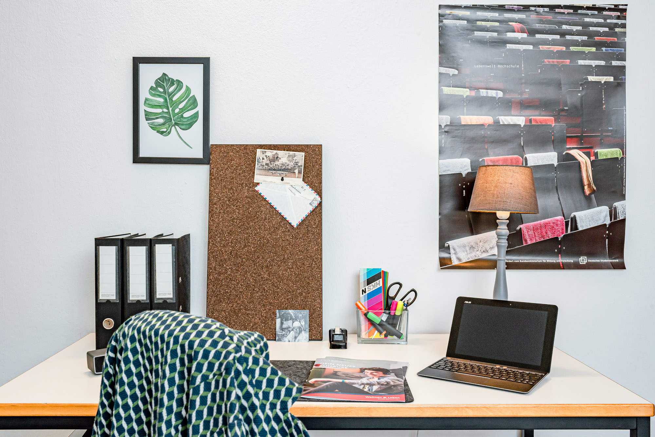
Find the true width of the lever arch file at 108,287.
0.07 m
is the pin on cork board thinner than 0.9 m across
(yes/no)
Yes
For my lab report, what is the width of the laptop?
0.24 m
